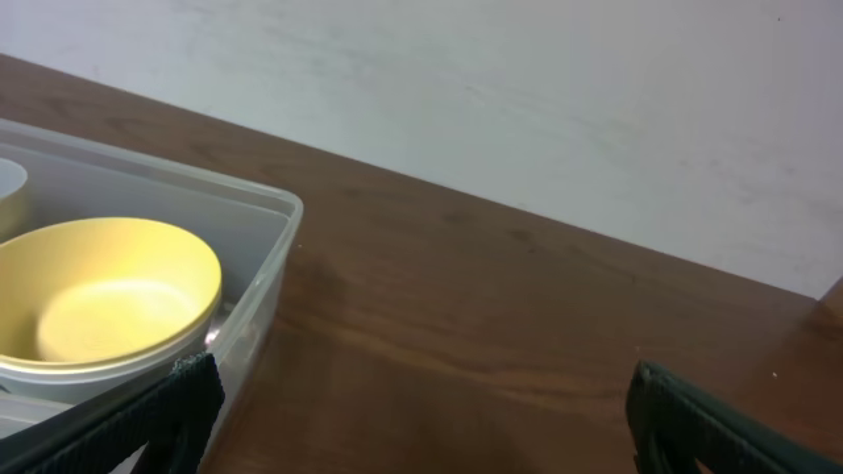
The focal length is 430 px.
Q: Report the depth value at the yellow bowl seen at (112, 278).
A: 0.275 metres.
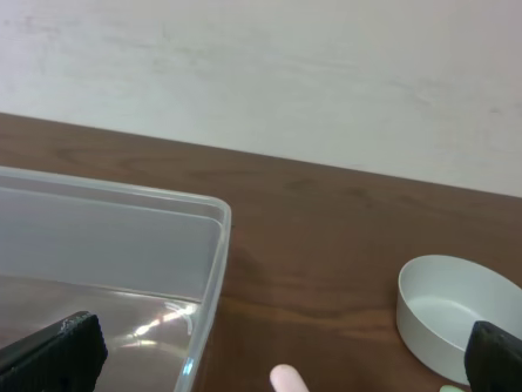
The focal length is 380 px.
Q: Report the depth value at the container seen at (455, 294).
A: 0.363 metres.
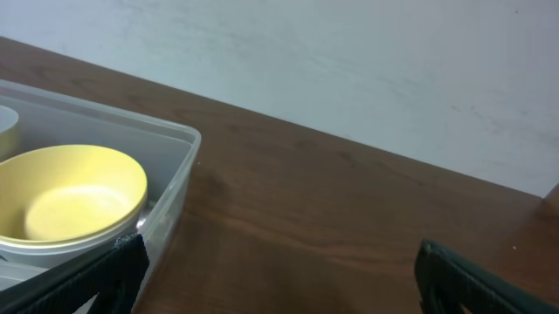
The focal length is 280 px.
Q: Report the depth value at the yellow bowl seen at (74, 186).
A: 0.275 metres.
